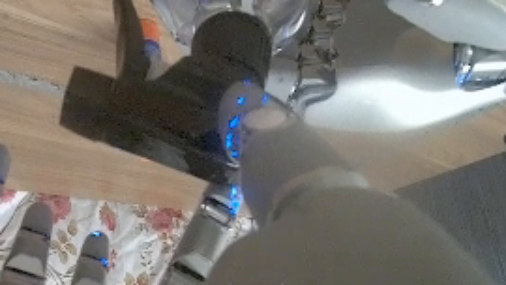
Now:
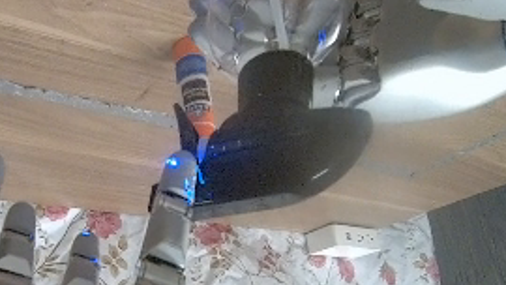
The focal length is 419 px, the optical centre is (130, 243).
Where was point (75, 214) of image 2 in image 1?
[23, 197]
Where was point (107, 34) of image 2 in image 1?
[56, 12]
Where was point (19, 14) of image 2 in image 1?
out of view
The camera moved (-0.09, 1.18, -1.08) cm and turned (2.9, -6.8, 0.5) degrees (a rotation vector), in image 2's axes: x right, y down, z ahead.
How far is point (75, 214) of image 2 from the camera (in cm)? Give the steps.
In image 1: (23, 197)
Lens distortion: small
With the camera's turn undone = (23, 197) rotated by (-2.9, 6.8, -0.5) degrees = (75, 220)
Parallax in y = 220 − 214 = 6 px, too small to triangulate
Estimated depth ≈ 68.5 cm
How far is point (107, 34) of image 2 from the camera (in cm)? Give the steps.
In image 1: (56, 12)
Lens distortion: small, but non-square pixels can throw off triangulation
Estimated depth ≈ 34.5 cm
